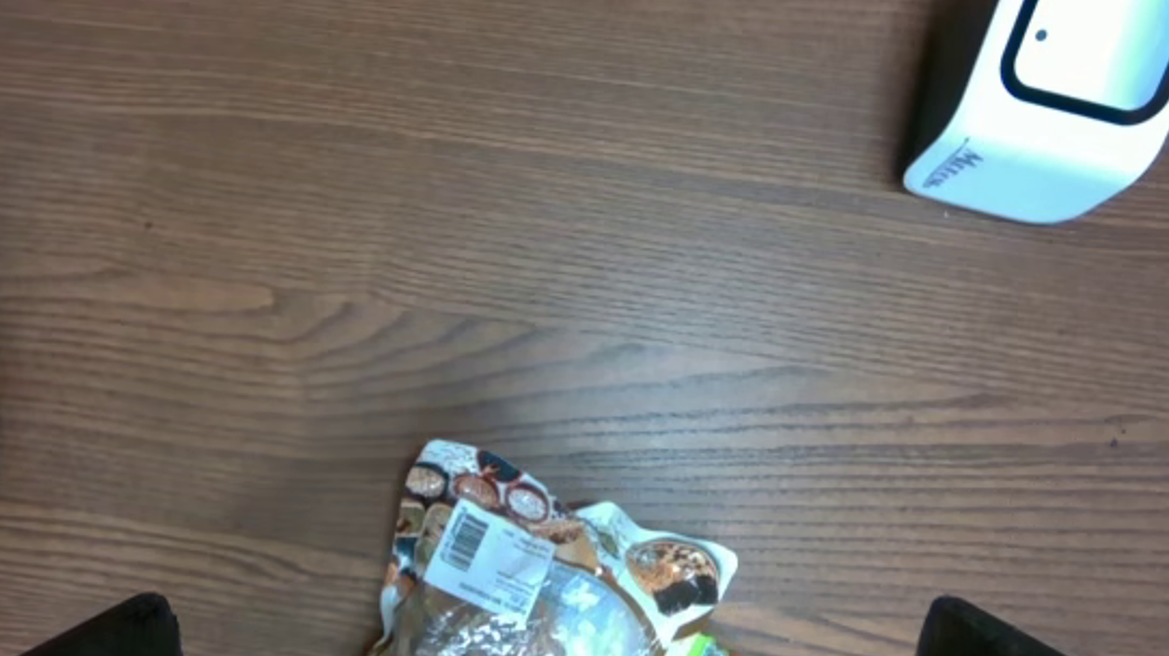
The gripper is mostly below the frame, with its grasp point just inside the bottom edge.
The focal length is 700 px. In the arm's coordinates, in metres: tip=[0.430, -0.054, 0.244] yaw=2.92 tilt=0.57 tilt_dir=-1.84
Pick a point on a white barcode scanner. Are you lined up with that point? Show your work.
White barcode scanner: at (1049, 139)
Going straight down, the gripper lands at: (519, 518)
Error right in the image ≈ 0.227 m
Error up in the image ≈ 0.167 m
Image right, in the arm's axes = (cos(yaw), sin(yaw)) = (cos(2.92), sin(2.92)) = (-0.976, 0.220)
Image up, in the arm's axes = (-sin(yaw), cos(yaw)) = (-0.220, -0.976)
Move = error right × image right + error up × image up = 0.227 × (-0.976, 0.220) + 0.167 × (-0.220, -0.976) = (-0.258, -0.113) m
Goal = tip + move = (0.430, -0.054) + (-0.258, -0.113) = (0.172, -0.167) m
Length of the move = √((-0.258)² + (-0.113)²) = 0.282 m
Lined up (within 0.02 m)? 0.282 ≥ 0.02, so no
